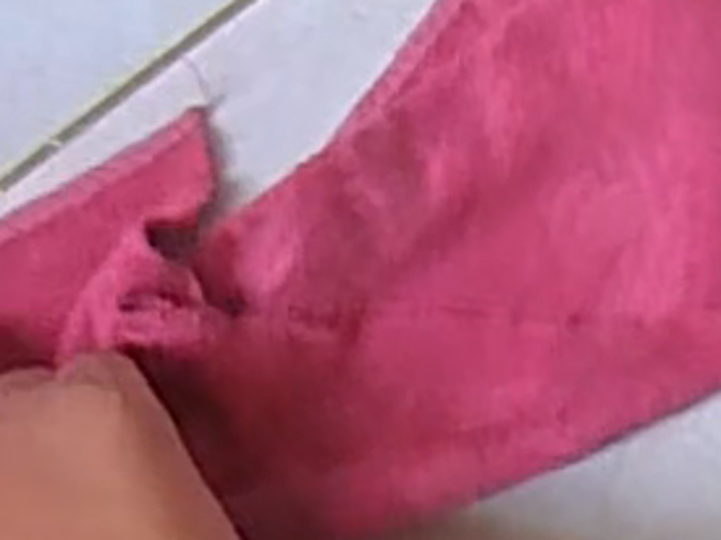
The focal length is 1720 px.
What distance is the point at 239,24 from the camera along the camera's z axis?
381 millimetres

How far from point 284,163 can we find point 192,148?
0.02m

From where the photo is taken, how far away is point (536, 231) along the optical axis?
36.6cm

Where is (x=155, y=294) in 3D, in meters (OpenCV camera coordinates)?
(-0.042, 0.005, 0.353)

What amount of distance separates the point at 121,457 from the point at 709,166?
138mm

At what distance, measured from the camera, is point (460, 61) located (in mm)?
369

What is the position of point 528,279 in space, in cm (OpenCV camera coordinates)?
(3.5, 0.2, 36.6)

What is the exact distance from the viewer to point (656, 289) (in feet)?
1.20

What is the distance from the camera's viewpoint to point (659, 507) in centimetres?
36.4

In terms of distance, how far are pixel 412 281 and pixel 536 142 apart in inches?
1.55

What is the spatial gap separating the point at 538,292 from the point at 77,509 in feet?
0.38

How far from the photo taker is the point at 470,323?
1.196 feet

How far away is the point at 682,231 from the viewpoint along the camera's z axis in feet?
1.19

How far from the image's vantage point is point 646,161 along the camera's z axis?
364mm

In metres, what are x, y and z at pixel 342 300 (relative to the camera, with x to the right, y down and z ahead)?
(-0.004, 0.006, 0.361)

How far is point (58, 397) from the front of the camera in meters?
0.32
